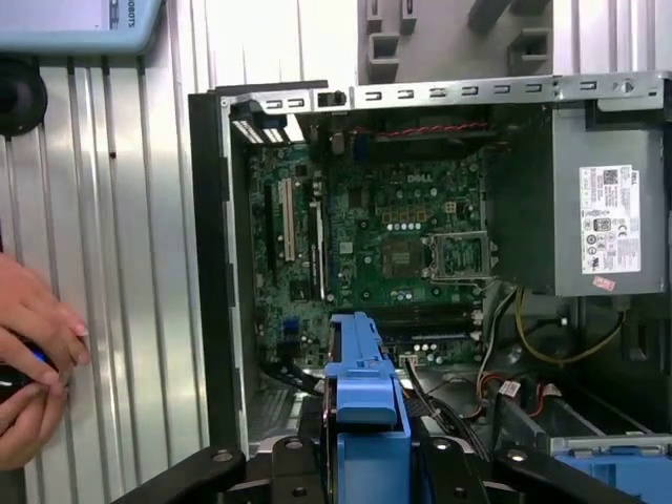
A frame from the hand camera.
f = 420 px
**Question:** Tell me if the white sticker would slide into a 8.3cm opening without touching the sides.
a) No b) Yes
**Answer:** b)

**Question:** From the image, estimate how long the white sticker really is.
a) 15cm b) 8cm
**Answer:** b)

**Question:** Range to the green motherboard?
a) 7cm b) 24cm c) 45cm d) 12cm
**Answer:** c)

